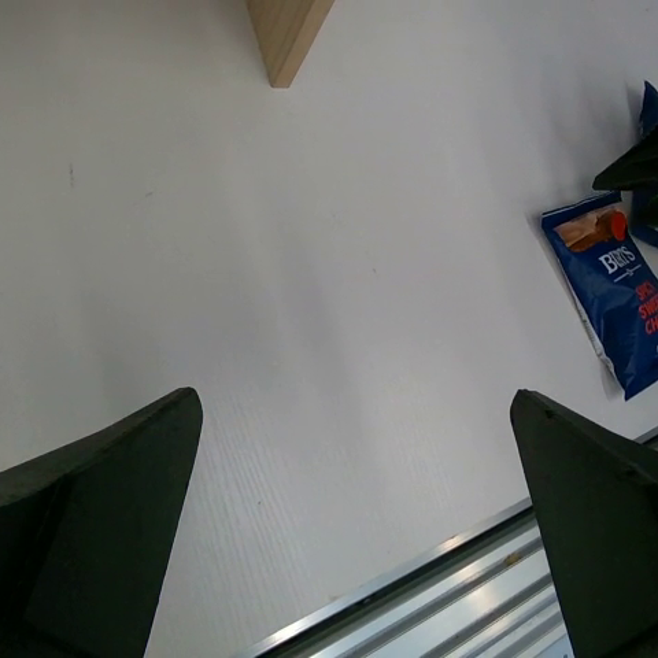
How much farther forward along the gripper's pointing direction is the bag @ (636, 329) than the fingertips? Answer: 24.6 cm
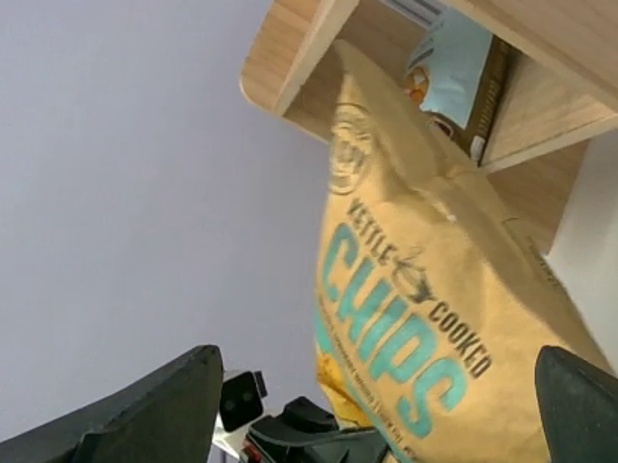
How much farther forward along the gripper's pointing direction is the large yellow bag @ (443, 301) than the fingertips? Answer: 8.2 cm
